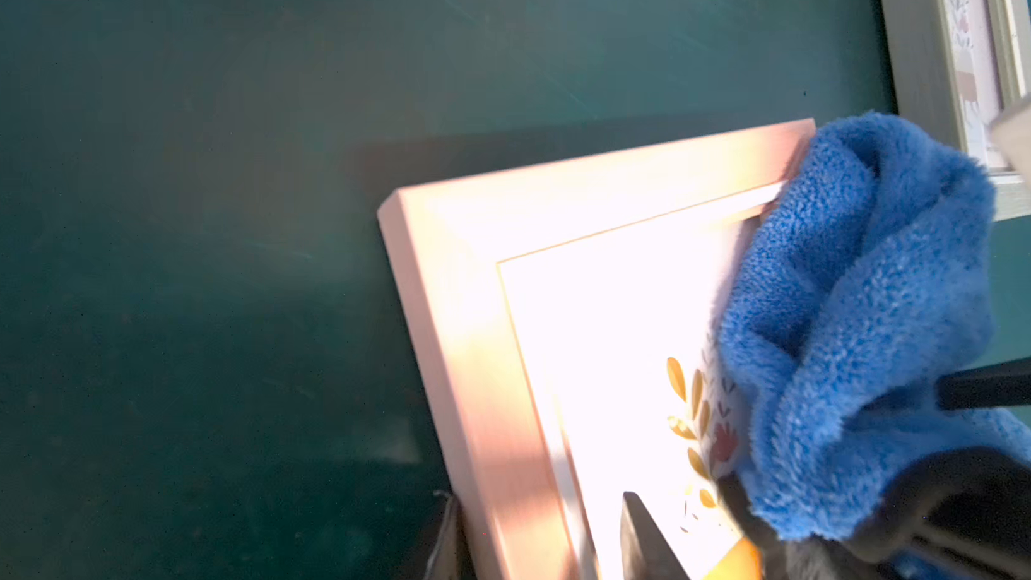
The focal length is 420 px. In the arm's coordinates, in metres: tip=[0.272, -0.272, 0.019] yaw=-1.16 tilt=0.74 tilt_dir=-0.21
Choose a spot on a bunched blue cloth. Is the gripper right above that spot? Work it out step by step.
Bunched blue cloth: pixel (857, 308)
Spot straight below the gripper: (542, 481)
Error right in the image: about 0.075 m
Error up in the image: about 0.036 m
Image right, in the arm's axes = (cos(yaw), sin(yaw)) = (cos(-1.16), sin(-1.16)) = (0.399, -0.917)
Image up, in the arm's axes = (-sin(yaw), cos(yaw)) = (0.917, 0.399)
Move = error right * image right + error up * image up = 0.075 * (0.399, -0.917) + 0.036 * (0.917, 0.399) = (0.063, -0.054) m
Goal = tip + move = (0.272, -0.272) + (0.063, -0.054) = (0.335, -0.326) m
Length of the move = sqrt(0.063^2 + (-0.054)^2) = 0.083 m
Lined up (within 0.02 m)? 0.083 >= 0.02, so no
